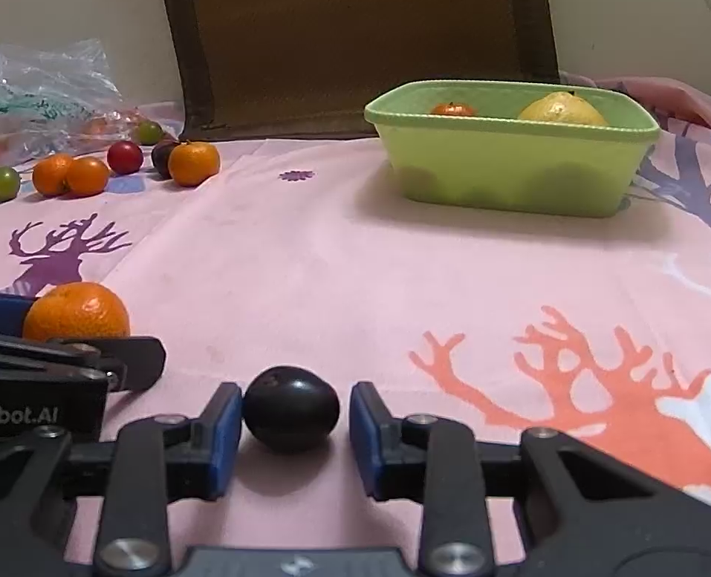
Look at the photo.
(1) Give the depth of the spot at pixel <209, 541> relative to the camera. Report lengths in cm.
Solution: 13.0 cm
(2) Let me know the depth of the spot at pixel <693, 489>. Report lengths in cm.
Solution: 12.9 cm
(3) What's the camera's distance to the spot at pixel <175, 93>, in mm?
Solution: 572 mm
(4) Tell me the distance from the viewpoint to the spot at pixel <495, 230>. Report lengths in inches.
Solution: 11.0 in
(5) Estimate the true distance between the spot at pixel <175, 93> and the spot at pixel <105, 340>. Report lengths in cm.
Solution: 48.7 cm
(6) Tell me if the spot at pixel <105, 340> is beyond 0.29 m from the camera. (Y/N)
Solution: N
